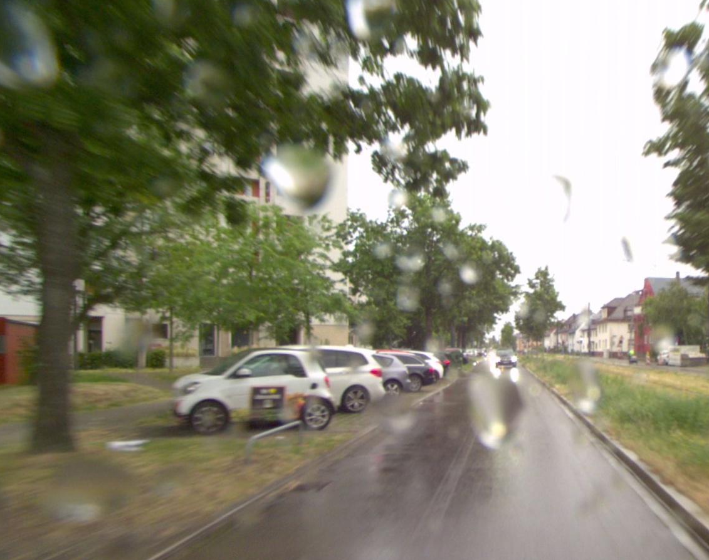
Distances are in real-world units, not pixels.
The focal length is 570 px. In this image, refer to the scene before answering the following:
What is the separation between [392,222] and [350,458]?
27073 millimetres

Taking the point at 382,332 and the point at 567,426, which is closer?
the point at 567,426

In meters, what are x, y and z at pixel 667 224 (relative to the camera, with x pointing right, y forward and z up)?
(3.72, 6.21, 0.72)

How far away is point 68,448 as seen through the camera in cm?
743

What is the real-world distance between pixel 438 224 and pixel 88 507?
2466 centimetres

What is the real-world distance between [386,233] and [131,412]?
2138cm

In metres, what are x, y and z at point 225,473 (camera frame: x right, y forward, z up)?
(-1.47, 7.46, -2.38)

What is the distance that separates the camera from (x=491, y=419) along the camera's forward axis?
41.8ft

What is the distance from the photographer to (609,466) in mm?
7279

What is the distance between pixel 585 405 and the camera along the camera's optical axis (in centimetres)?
1297

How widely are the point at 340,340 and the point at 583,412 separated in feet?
119

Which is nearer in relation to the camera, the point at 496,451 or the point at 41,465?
the point at 41,465

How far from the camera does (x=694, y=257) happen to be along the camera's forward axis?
20.6 ft

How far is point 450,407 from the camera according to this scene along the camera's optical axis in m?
15.7

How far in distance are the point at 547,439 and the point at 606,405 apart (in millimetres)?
2697

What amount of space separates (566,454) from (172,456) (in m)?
5.59

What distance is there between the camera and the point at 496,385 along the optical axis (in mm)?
23304

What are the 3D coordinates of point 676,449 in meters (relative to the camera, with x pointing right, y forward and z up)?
(4.46, 6.90, -2.32)

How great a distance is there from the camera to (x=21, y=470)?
6.98m

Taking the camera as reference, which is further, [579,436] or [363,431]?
[363,431]

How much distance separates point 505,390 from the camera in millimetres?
21109

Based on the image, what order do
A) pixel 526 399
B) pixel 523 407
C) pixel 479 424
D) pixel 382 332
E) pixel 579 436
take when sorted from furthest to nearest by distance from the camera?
pixel 382 332 > pixel 526 399 > pixel 523 407 > pixel 479 424 > pixel 579 436

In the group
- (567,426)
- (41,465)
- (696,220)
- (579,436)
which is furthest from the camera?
(567,426)
